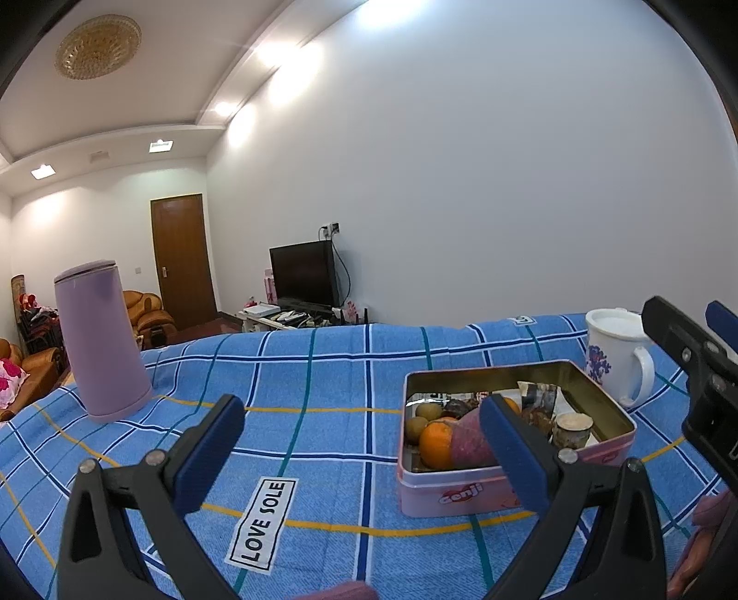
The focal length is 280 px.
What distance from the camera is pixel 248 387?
1.174 ft

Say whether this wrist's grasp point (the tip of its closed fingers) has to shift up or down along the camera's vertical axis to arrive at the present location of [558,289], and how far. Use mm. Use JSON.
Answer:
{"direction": "up", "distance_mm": 148}

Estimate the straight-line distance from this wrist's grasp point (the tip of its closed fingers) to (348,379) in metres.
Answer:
0.226

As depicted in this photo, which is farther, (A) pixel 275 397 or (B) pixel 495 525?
(A) pixel 275 397

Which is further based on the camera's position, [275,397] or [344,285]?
[344,285]

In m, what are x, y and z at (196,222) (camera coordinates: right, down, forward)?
(-2.606, -1.479, 3.771)

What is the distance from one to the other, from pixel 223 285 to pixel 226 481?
412.9cm

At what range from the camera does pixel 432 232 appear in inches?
53.89

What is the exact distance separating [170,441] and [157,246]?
14.457 feet

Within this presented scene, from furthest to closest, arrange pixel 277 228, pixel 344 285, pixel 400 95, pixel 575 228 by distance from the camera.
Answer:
pixel 277 228 > pixel 344 285 > pixel 400 95 > pixel 575 228

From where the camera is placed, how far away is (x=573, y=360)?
30.3 centimetres

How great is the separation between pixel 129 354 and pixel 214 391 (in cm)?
15.6

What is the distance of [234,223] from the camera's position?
3.123 m

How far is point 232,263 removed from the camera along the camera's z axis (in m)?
3.386

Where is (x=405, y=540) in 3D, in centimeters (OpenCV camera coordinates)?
(3.1, 15.3, 14.5)

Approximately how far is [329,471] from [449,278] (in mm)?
1284

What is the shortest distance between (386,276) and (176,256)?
3.639 m

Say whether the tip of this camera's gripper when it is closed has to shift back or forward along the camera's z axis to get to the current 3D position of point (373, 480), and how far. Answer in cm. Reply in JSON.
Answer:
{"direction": "forward", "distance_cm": 7.6}

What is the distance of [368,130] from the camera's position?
145.2 cm

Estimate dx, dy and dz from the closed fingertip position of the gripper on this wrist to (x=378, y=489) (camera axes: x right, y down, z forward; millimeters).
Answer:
(15, 104, 66)

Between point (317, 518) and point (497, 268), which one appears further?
point (497, 268)

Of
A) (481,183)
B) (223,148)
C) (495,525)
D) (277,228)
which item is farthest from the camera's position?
(223,148)

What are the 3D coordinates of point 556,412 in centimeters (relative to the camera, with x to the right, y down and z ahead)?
(21.4, 10.6, 24.2)

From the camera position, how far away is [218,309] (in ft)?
13.797

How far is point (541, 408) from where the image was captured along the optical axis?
0.211m

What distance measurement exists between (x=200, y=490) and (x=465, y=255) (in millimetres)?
1379

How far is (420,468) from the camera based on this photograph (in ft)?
0.695
